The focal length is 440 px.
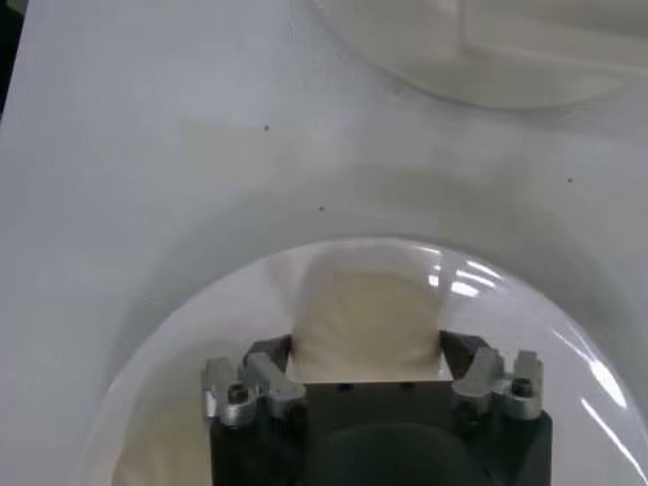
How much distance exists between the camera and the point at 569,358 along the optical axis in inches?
8.92

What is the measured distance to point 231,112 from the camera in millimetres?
274

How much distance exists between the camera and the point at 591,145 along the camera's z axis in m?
0.259

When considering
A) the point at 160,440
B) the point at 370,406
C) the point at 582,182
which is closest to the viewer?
the point at 370,406

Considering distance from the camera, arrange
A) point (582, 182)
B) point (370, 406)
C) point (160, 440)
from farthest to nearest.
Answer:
point (582, 182), point (160, 440), point (370, 406)

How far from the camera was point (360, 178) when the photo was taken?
0.871 feet

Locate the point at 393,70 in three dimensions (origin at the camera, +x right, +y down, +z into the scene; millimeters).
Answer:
(42, -102, 257)

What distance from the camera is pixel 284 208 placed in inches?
10.48

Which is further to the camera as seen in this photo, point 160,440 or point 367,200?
point 367,200

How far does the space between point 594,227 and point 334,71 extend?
18.7cm

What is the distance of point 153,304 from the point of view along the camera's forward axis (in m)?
0.265

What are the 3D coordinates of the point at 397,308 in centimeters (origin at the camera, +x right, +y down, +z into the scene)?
(4.0, 3.5, 23.3)

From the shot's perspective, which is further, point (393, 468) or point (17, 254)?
point (17, 254)

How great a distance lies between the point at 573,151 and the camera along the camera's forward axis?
0.850 feet

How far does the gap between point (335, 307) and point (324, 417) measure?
0.098 m

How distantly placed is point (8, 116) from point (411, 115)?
248 mm

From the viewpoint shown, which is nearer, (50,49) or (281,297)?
(281,297)

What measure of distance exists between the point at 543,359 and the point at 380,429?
147 millimetres

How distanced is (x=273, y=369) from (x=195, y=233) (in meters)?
0.126

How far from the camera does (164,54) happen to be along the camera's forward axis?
0.281 meters

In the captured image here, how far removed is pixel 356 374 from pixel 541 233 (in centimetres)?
14.0

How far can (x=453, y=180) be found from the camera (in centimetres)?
26.2

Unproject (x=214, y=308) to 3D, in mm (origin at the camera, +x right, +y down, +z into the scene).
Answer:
(-58, 35, 236)
